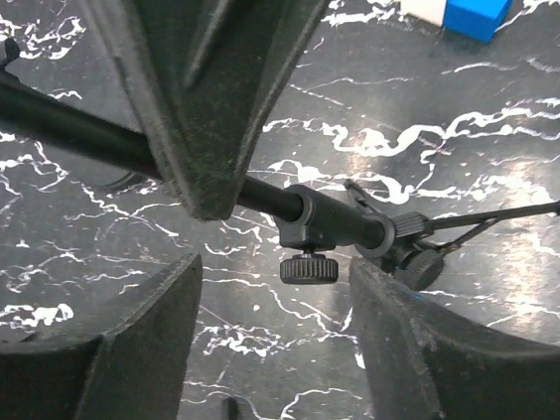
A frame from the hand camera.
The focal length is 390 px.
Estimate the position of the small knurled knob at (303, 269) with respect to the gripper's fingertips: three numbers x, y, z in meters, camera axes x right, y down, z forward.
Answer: 0.010, 0.001, -0.008
